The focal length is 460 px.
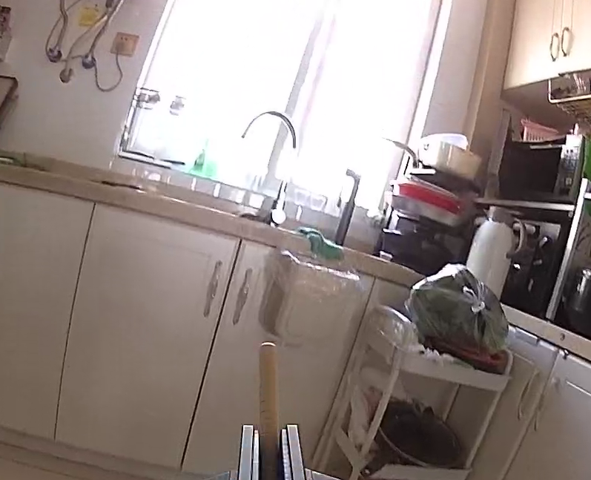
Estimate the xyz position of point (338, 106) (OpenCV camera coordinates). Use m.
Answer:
(0.176, -0.542, 1.789)

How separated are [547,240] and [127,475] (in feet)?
4.850

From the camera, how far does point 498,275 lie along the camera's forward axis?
1.331 metres

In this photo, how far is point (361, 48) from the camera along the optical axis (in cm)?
180.8

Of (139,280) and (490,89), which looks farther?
(490,89)

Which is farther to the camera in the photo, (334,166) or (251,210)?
(334,166)

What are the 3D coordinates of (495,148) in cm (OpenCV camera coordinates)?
(68.0, -33.3, 144.2)

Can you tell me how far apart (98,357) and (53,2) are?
1.341 m

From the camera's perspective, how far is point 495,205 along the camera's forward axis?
1.500m

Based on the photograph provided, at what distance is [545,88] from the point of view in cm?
157.6

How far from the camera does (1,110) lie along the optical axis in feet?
4.463

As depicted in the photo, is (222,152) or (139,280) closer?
(139,280)

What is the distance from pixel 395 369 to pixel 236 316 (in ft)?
1.365

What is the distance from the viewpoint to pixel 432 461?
1.054 meters

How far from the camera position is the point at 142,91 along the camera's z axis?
157.4 cm

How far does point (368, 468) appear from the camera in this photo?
0.914 meters

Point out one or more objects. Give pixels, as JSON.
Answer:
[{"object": "held chopstick", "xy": [267, 406]}]

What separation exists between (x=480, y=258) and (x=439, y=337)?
46.0 cm
